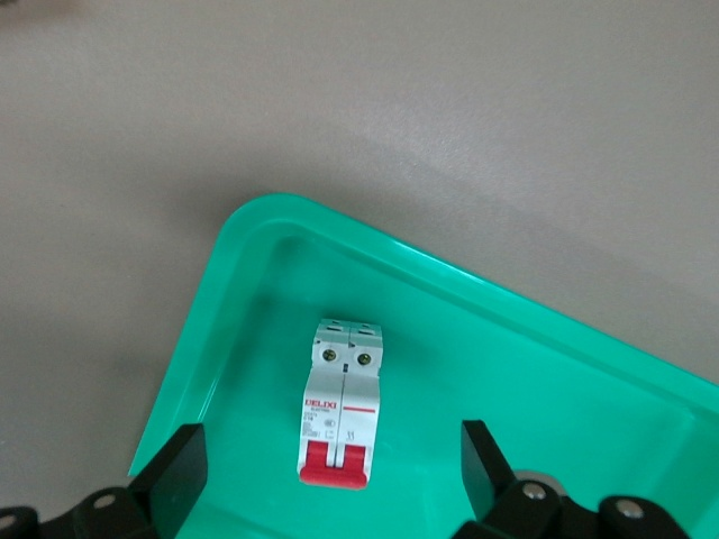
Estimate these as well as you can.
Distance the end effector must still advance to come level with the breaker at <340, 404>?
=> 1.4 in
